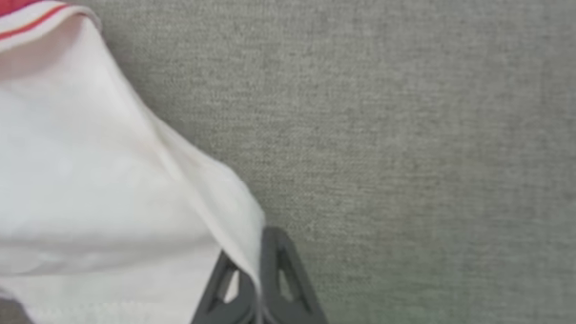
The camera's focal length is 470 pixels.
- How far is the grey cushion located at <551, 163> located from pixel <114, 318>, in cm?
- approx. 13.0cm
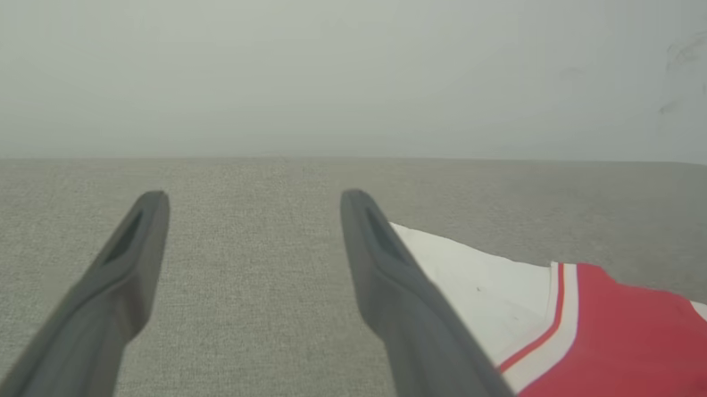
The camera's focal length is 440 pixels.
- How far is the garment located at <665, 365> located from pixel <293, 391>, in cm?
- approx. 18.8cm
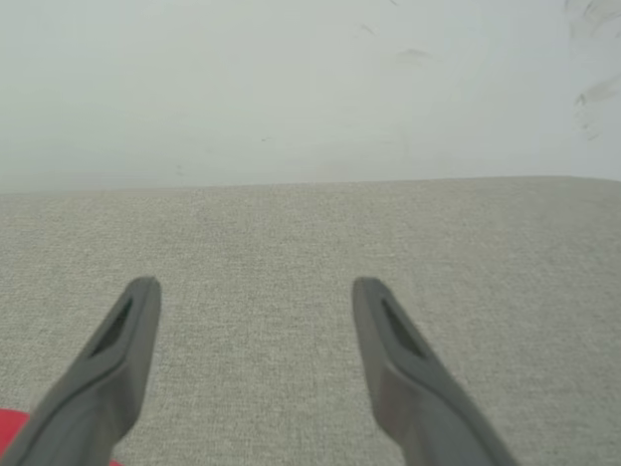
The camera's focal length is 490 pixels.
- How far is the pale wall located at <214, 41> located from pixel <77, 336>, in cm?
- approx. 37.4cm
